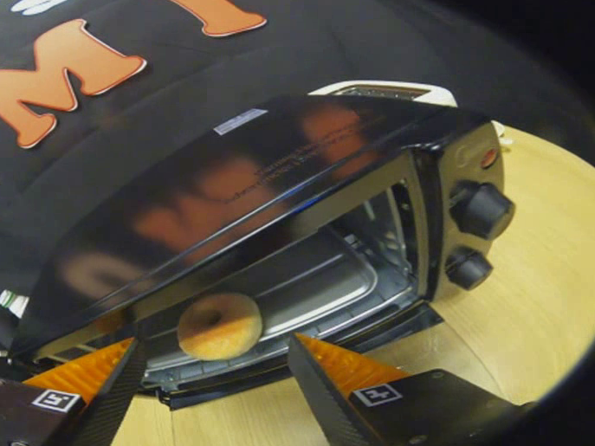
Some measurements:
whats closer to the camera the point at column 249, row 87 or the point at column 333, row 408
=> the point at column 333, row 408
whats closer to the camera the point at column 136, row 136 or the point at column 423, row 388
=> the point at column 423, row 388
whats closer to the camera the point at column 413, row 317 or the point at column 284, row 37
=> the point at column 413, row 317
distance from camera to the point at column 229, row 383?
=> 219 mm
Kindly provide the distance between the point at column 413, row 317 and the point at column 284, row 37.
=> 691 mm
